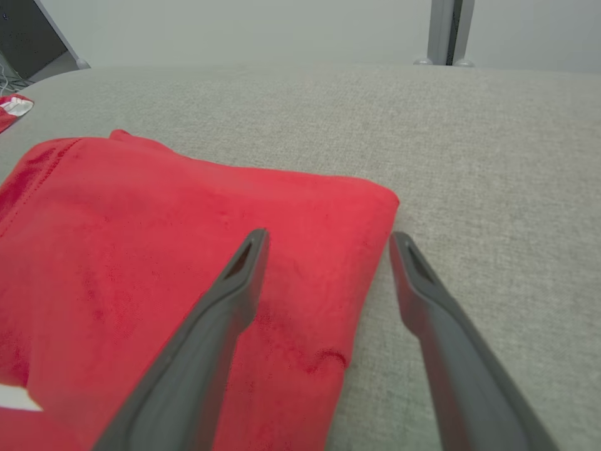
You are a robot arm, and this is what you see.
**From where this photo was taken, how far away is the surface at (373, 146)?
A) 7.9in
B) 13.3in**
A

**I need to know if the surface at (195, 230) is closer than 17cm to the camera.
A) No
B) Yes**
B

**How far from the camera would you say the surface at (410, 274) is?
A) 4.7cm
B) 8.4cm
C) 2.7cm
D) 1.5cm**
B

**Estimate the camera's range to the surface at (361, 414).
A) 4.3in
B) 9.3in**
A

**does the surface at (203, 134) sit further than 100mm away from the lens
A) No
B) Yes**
B

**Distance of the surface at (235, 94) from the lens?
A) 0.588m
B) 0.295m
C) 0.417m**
B

